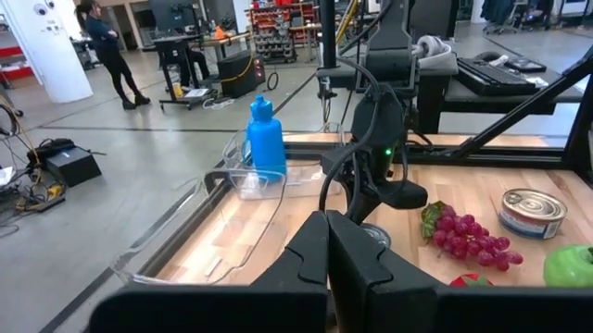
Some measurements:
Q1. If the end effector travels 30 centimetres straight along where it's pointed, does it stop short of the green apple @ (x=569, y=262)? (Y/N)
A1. N

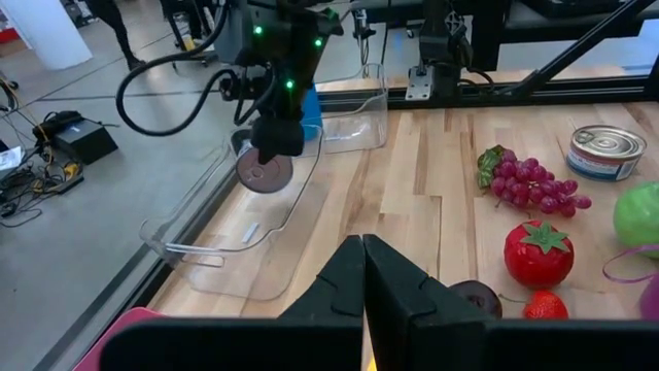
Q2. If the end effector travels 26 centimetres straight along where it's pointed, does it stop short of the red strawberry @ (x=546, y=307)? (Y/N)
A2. N

